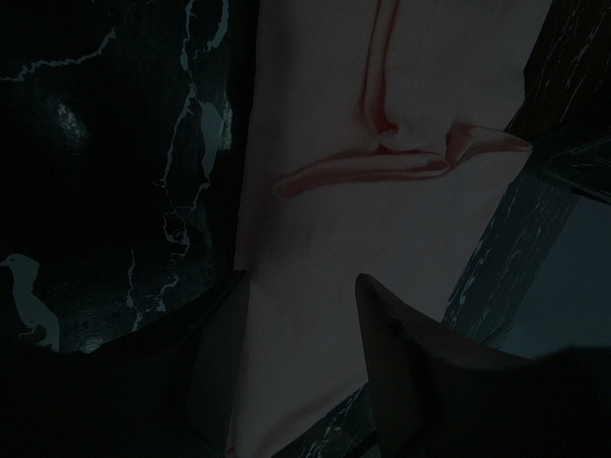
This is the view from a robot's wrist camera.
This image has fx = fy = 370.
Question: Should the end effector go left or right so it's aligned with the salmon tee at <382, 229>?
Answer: Right.

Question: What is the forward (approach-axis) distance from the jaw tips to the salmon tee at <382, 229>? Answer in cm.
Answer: 4.6cm.

